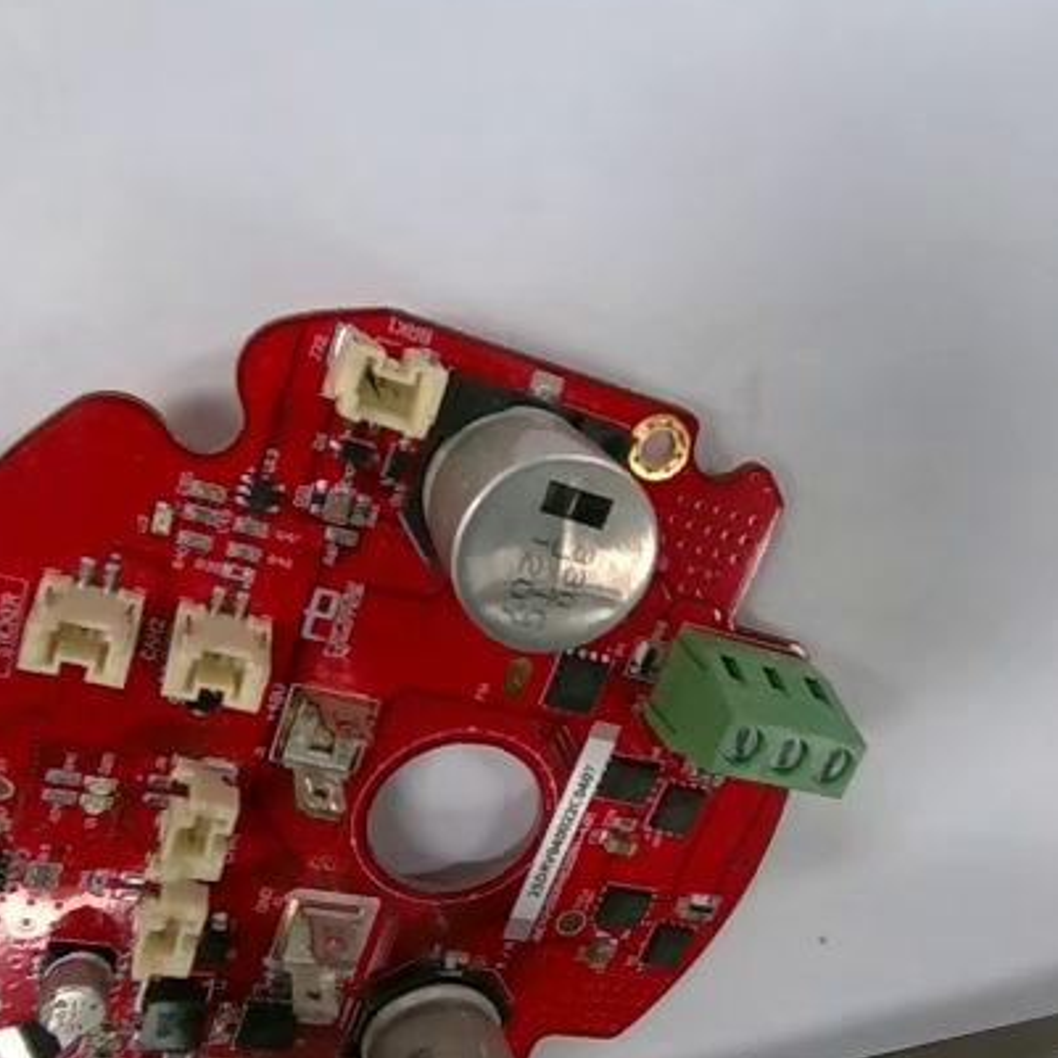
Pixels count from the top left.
The green block near (x=737, y=708) measures two centimetres across.
The red circuit board near (x=72, y=795) appears at a camera distance of nine centimetres.
The camera sees the green block near (x=737, y=708) at a depth of nine centimetres.
